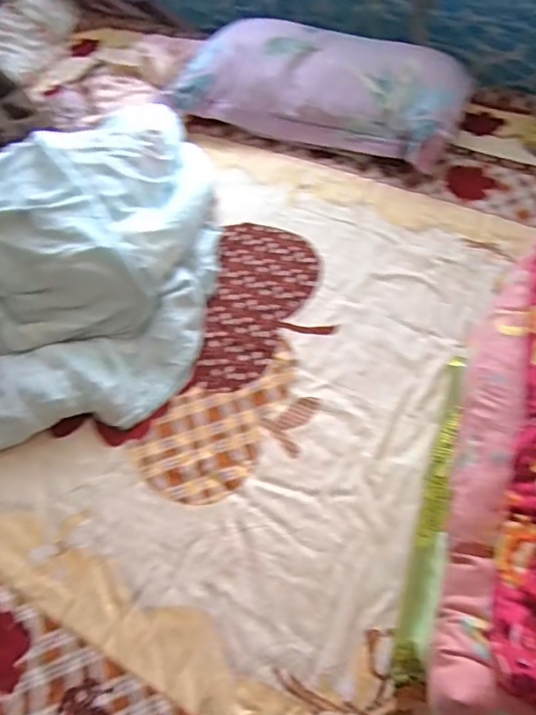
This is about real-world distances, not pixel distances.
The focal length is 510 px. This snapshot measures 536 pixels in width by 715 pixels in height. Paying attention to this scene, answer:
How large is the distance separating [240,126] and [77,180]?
1.692 ft

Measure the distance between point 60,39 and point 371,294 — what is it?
1.398m

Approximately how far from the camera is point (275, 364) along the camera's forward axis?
0.969 metres

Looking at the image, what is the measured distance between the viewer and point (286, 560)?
30.67 inches

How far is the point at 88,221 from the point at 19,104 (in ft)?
2.649

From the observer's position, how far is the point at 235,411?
931 mm

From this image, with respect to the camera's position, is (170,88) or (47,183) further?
(170,88)

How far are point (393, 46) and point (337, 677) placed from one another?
132.2 cm

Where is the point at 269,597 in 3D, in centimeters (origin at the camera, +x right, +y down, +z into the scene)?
(0.2, 35.6, 75.5)

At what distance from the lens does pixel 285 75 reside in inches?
49.62

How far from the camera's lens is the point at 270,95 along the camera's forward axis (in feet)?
4.143

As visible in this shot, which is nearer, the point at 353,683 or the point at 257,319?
the point at 353,683

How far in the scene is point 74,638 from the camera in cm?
75.3

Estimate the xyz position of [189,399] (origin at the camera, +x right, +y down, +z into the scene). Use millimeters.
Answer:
(-145, 77, 940)

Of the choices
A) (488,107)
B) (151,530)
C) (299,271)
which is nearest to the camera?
(151,530)

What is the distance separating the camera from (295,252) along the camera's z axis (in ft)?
3.623

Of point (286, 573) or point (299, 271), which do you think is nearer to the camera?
point (286, 573)

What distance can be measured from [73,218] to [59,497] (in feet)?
1.598

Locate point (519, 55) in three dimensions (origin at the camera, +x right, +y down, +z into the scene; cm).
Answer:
(62.8, -75.3, 127.1)

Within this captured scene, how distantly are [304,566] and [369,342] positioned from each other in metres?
0.425

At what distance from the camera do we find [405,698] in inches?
27.67

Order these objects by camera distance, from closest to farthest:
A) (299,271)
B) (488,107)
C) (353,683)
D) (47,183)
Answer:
(353,683) → (47,183) → (299,271) → (488,107)

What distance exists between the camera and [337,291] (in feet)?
3.409
